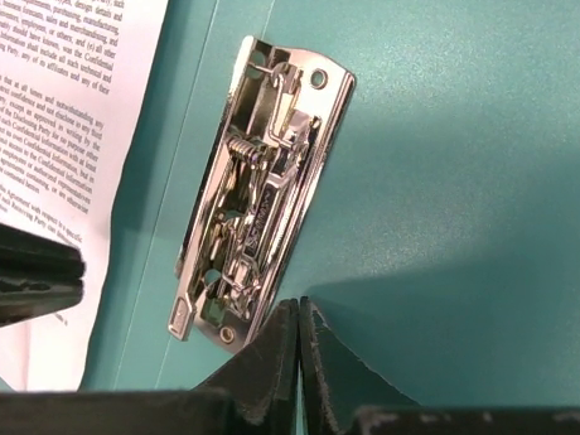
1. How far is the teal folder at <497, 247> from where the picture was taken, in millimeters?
121 mm
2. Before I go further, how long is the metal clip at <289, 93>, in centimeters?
9.7 cm
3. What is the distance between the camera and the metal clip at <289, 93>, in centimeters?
14.4 cm
